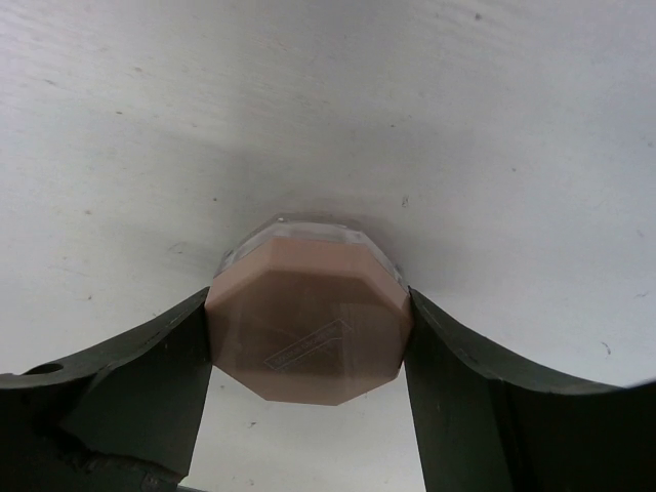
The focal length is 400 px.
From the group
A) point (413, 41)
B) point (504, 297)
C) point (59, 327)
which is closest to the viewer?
point (413, 41)

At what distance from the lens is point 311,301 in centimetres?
12.0

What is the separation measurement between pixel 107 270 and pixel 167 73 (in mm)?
85

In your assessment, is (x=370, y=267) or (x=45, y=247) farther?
(x=45, y=247)

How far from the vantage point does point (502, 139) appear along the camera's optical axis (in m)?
0.123

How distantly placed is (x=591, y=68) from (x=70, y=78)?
15.3cm

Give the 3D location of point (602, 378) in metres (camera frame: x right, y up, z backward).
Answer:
(0.123, -0.057, -0.179)

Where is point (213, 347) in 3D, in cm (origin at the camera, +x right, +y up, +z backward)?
(-3.8, -3.1, -13.1)

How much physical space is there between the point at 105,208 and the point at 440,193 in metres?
0.119

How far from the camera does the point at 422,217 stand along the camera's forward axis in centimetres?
14.0

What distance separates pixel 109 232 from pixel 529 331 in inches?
6.78

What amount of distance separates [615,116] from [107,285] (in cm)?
19.2

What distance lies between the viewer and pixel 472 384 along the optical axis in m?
0.075

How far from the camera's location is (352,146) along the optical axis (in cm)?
12.7

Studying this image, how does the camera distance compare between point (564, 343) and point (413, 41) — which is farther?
point (564, 343)

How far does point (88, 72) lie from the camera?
0.392 ft

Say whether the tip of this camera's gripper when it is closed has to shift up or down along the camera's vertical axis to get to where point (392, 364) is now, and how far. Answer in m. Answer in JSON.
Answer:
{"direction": "down", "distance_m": 0.021}

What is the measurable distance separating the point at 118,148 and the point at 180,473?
0.333 feet

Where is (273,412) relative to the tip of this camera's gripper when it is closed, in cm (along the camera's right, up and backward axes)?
(-2.2, -6.6, -5.7)

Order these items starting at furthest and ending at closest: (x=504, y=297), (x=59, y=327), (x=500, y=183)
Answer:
(x=59, y=327) > (x=504, y=297) > (x=500, y=183)

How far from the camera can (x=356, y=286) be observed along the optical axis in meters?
0.117

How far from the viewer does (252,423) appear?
0.213m

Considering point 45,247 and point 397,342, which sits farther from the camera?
point 45,247

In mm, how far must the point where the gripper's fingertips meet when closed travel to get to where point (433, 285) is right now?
47

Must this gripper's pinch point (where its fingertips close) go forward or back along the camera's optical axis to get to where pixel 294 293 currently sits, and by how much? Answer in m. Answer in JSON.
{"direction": "back", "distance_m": 0.031}

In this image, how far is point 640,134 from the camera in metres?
0.120

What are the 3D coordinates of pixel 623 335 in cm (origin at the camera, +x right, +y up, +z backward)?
(12.2, -3.5, -16.4)
